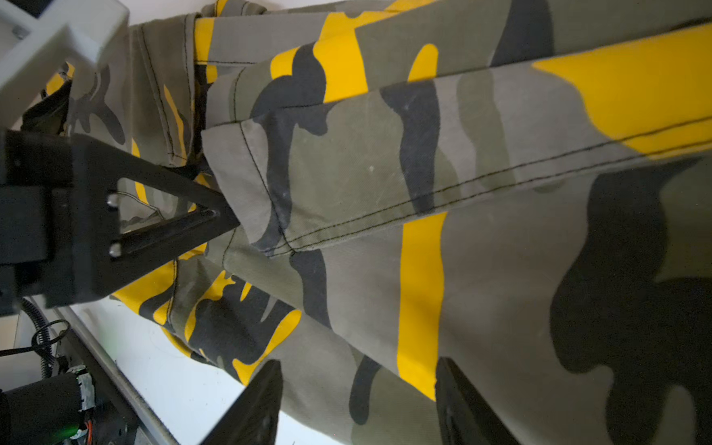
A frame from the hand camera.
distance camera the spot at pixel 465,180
116 mm

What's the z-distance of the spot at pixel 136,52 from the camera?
206 mm

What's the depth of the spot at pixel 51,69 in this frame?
135 mm

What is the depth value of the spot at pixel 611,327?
98 mm

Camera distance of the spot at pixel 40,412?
265 mm

